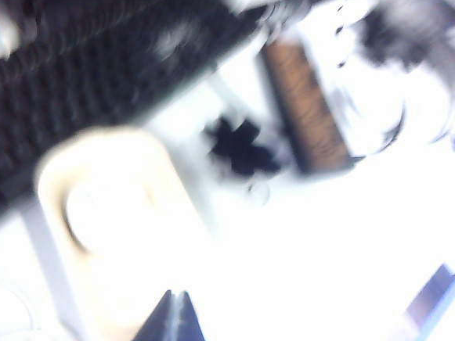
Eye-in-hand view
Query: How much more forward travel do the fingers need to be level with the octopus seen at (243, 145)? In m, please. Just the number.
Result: 0.32
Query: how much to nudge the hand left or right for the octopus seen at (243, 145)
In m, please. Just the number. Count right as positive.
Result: 0.05
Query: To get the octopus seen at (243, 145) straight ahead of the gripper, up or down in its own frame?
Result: down
